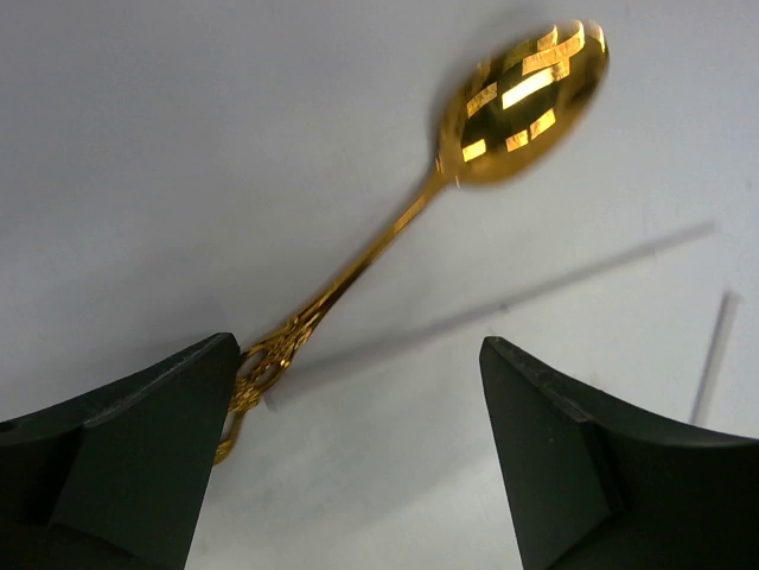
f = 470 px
**Seen from the camera, does reaching the gold spoon at (523, 97) from its right put the hand between the ornate gold handle at (267, 359) and the gold spoon at (523, 97)? Return JSON.**
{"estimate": "no"}

**If a level laser beam moves downward across the image from its top, which of the ornate gold handle at (267, 359) or the gold spoon at (523, 97) does it cross first? Return JSON.**
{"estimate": "the gold spoon"}

**If the gold spoon at (523, 97) is to end up where the ornate gold handle at (267, 359) is now, must it go right or left in the camera view? Return JSON.**
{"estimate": "left"}

